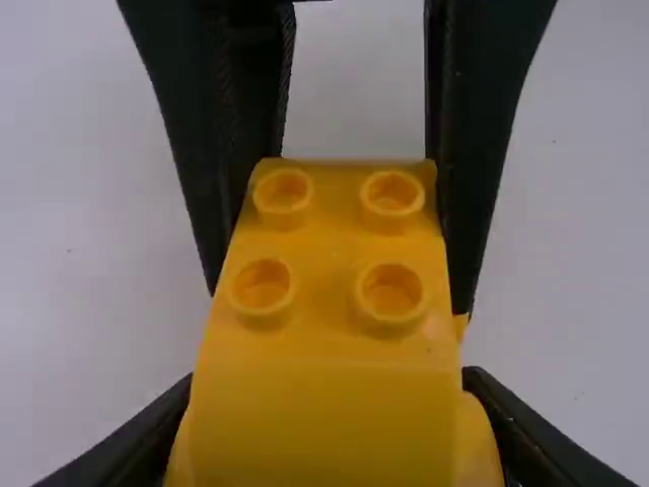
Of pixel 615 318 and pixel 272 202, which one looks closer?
pixel 272 202

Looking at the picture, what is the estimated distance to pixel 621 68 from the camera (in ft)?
0.602

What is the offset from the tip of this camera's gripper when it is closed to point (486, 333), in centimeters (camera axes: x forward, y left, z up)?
(1.4, -4.2, 1.1)

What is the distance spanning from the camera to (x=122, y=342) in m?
0.109

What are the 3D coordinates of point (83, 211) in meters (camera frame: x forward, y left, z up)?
(0.138, 0.088, 0.013)

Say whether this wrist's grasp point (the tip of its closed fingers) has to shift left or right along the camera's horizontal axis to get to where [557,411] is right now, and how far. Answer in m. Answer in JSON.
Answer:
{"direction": "right", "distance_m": 0.055}

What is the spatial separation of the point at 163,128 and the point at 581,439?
175 mm

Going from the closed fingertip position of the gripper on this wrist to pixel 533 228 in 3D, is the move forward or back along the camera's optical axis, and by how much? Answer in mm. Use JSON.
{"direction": "forward", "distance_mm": 35}

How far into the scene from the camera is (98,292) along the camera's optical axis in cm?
11.8

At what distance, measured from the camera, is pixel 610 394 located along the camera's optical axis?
9.9 centimetres

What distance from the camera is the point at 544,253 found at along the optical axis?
4.89 inches

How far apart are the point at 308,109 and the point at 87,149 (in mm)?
91

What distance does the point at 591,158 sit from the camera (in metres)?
0.149

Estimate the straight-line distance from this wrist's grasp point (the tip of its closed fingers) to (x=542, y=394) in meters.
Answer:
0.053

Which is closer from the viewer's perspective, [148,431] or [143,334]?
[148,431]

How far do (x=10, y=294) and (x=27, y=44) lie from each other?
6.37 inches

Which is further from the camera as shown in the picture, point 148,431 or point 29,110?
point 29,110

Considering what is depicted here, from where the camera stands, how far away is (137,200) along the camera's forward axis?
14.0 centimetres

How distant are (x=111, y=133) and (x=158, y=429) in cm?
14.0

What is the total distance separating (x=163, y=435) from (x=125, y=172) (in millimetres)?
115

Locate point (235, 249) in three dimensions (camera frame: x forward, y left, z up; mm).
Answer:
(63, 16, 0)

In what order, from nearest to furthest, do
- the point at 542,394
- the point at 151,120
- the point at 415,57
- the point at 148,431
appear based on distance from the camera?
the point at 148,431 < the point at 542,394 < the point at 151,120 < the point at 415,57

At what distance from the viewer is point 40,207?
13.9 centimetres

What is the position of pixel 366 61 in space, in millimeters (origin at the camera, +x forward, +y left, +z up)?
(190, -16, 90)

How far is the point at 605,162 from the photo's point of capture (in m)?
0.147

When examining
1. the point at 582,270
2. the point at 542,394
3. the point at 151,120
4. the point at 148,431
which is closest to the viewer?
the point at 148,431
